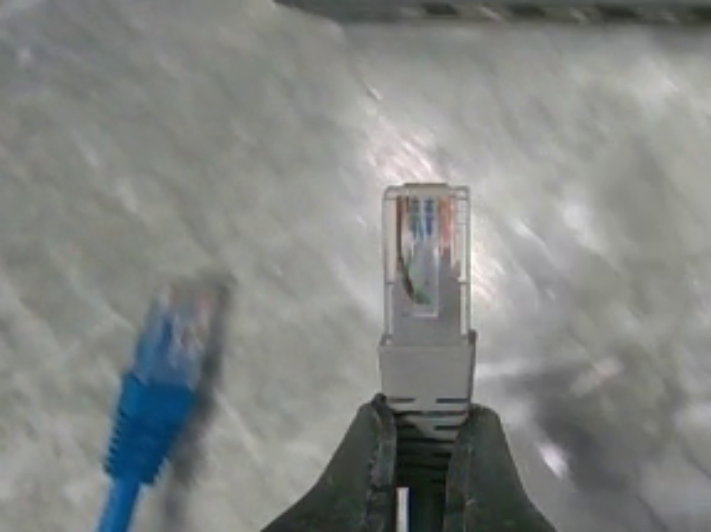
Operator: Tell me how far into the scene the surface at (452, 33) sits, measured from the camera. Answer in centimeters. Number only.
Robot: 17.8
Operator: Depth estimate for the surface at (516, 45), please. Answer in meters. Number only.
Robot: 0.173
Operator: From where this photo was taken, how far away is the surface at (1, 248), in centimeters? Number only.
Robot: 23.0
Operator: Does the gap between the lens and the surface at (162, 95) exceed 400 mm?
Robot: No
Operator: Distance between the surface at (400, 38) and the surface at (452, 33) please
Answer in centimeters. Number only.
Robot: 1.0
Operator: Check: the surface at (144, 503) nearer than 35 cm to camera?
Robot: Yes
